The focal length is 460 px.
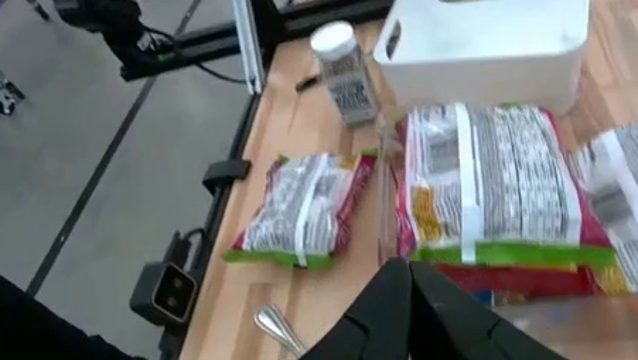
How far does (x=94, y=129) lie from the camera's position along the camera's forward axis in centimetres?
261.1

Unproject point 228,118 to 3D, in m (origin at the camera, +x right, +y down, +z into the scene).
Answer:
(-0.414, -0.284, 2.209)

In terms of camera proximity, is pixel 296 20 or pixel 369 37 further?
pixel 296 20

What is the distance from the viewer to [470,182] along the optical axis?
25.2 cm

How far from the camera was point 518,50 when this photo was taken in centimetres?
50.2

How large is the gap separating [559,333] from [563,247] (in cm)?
10.8

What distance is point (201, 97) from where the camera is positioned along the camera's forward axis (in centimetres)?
242.3

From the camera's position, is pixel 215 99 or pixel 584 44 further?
pixel 215 99

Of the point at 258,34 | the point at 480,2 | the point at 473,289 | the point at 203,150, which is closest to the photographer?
the point at 473,289

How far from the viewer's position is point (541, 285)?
0.842ft

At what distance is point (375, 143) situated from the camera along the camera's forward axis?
49.6 cm

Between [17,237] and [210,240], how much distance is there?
2146 mm

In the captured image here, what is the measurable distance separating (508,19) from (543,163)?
0.309 metres

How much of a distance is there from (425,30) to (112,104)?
2547 millimetres

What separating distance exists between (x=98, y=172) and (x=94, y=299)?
0.765 m

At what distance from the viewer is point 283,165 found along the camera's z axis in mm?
487

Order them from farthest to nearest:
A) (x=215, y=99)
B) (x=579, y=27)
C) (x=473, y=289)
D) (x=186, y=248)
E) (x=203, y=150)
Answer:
(x=215, y=99) > (x=203, y=150) > (x=186, y=248) > (x=579, y=27) > (x=473, y=289)

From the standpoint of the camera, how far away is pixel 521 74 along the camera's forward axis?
39.5 cm

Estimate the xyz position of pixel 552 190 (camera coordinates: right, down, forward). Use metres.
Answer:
(0.128, 0.006, 0.239)

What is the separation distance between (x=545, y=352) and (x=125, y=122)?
271.4 centimetres

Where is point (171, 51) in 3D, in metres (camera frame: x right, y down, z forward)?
(-0.240, -0.210, 0.795)

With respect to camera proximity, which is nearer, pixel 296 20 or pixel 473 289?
pixel 473 289

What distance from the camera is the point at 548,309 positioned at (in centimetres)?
26.6
